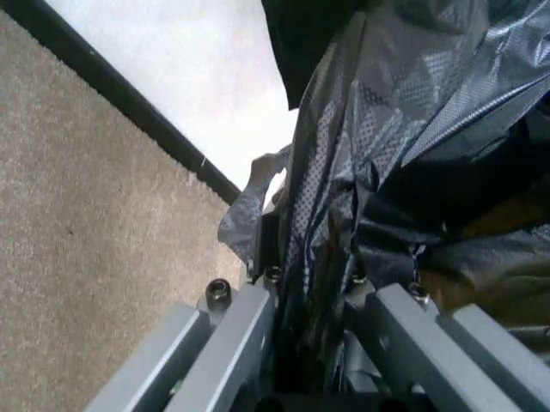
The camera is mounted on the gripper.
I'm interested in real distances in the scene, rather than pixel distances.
Input: how far apart the spot at (63, 123) and the spot at (209, 79)
Reply in plain English.
Output: Roughly 21.4 centimeters in a straight line.
Input: Now find how far the spot at (25, 135) is from the spot at (218, 165). Reply in plain English.
Output: Roughly 31.9 centimeters in a straight line.
Input: Please give distance of the spot at (47, 18) from the spot at (88, 328). Reply in plain English.
Output: Straight line: 31.9 centimeters.
Input: Under 90 centimeters from the camera, the spot at (47, 18)? Reply YES or NO.
Output: YES.
Input: Which is closer: the spot at (88, 328), the spot at (218, 165)? Reply in plain English.
Output: The spot at (88, 328) sits closer.
Input: Please report the distance between the lens and the spot at (209, 79). Reply in plain English.
Output: 43.8 centimeters.
Input: Which has the larger depth value, the spot at (143, 153) or the spot at (25, 135)? Reply in plain English.
Output: Probably the spot at (143, 153).
Input: What's the z-distance of the spot at (63, 123) from the camera? Reply in plain English.
Output: The camera is 39.8 centimeters from the spot at (63, 123).
